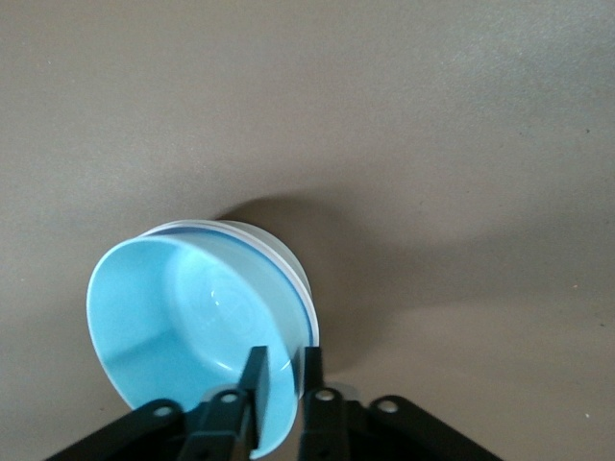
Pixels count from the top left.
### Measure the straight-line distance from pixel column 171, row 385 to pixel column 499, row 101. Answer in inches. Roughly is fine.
The distance is about 9 in.

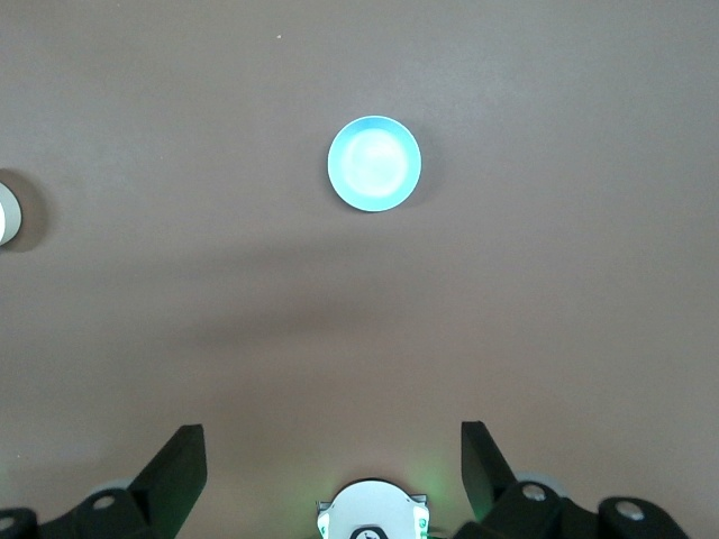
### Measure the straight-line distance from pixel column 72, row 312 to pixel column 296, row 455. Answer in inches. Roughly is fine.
The distance is about 17 in.

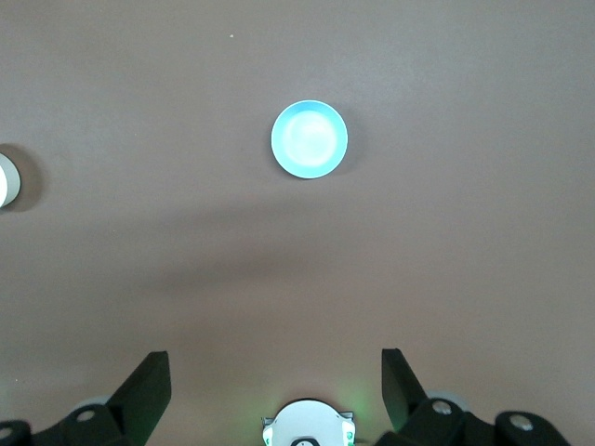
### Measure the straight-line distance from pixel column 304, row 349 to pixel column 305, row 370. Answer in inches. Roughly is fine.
The distance is about 2 in.

